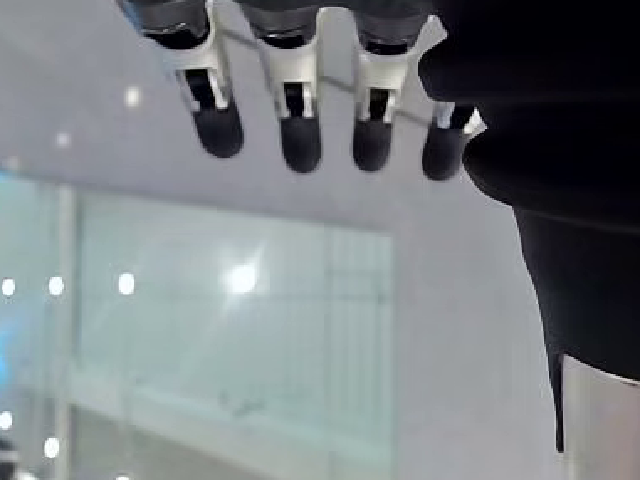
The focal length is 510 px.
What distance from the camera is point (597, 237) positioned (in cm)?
7.3

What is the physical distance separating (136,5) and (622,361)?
10.1 centimetres

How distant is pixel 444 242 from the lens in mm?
949

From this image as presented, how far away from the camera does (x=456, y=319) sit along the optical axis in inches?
37.40

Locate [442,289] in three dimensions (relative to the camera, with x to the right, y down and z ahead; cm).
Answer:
(22.9, 9.3, 92.9)

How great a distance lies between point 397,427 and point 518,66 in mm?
820

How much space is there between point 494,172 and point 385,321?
0.76m

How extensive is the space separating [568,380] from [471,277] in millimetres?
923

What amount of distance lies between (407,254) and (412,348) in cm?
16.1

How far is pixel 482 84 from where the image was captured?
0.210ft

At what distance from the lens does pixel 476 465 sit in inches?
37.15

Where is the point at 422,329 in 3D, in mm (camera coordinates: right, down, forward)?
(181, 159, 876)

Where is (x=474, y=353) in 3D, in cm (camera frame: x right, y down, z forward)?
(30.7, 22.6, 98.2)

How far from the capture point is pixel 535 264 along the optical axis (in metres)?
0.09

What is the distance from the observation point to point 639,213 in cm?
6.3

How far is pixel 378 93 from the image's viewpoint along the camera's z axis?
182 mm

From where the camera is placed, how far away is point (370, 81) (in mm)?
176
